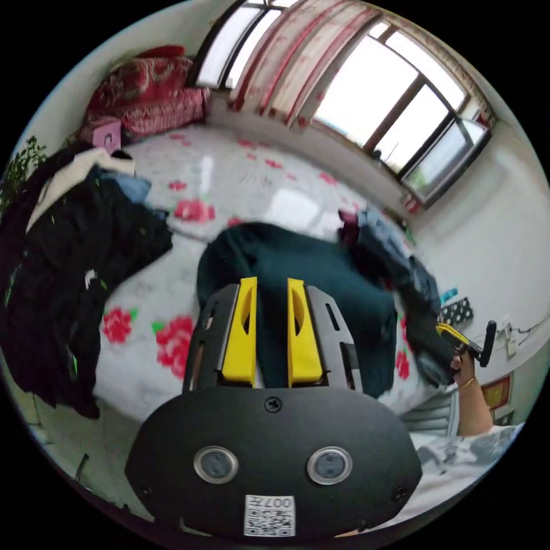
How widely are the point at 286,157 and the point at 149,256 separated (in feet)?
4.566

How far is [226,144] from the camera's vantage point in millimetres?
947

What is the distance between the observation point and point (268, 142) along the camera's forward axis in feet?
4.122

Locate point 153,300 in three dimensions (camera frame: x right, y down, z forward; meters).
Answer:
(-0.290, 0.049, 0.310)

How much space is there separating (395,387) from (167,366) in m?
0.743

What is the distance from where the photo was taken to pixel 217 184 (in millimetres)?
623

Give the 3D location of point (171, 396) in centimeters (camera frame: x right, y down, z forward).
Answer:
(-21.0, 23.0, 22.4)

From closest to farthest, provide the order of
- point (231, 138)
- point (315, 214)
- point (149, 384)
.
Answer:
point (149, 384)
point (315, 214)
point (231, 138)

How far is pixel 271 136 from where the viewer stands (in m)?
1.203

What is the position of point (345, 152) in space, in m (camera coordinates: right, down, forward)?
(0.694, -1.296, 1.248)

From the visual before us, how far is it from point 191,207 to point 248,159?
2.237 feet

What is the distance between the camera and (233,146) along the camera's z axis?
0.952m

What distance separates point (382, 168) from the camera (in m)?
1.344

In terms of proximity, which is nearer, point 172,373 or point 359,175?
point 172,373

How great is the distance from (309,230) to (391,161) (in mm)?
1962

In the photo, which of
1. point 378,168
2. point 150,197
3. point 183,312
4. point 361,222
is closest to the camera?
point 183,312

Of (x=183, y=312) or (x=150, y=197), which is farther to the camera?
(x=150, y=197)

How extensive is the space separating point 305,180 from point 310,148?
2.139 feet

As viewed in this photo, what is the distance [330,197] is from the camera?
1.033m

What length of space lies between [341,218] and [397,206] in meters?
1.627

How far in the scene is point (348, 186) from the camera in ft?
4.839

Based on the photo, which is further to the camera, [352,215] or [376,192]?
[376,192]

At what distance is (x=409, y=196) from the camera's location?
141.7 cm
